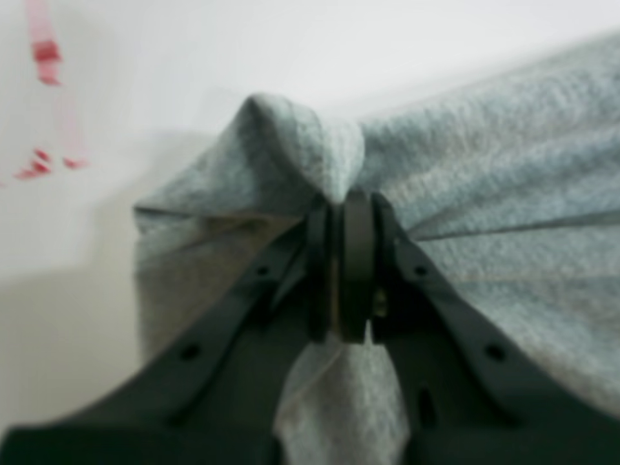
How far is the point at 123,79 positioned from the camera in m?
0.131

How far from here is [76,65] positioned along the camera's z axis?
0.134m

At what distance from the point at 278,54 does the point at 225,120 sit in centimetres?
2.9

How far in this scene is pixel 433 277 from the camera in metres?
0.079

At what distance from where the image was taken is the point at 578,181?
0.336 ft

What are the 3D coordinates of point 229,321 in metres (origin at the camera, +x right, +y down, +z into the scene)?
(-0.015, 0.017, 0.070)

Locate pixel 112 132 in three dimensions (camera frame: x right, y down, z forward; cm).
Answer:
(-7.0, -3.6, 13.4)

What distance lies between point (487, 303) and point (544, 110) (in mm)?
63

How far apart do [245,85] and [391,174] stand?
0.059 m

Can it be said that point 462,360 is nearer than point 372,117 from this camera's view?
Yes

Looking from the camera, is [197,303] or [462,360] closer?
[462,360]

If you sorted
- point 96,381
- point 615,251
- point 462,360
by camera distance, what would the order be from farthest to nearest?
point 96,381 > point 615,251 > point 462,360

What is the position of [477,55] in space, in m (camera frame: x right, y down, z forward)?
(0.055, -0.058, 0.110)

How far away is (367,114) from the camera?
11.6 centimetres

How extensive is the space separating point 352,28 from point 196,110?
6.0 centimetres

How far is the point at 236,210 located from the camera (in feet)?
0.386

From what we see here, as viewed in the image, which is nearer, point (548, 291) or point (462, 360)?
point (462, 360)

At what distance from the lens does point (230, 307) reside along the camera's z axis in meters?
0.074

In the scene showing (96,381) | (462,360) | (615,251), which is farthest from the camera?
(96,381)

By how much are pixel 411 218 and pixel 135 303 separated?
10.4 cm

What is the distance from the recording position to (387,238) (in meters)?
0.091

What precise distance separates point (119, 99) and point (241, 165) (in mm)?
56

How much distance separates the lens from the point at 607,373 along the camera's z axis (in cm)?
10.3
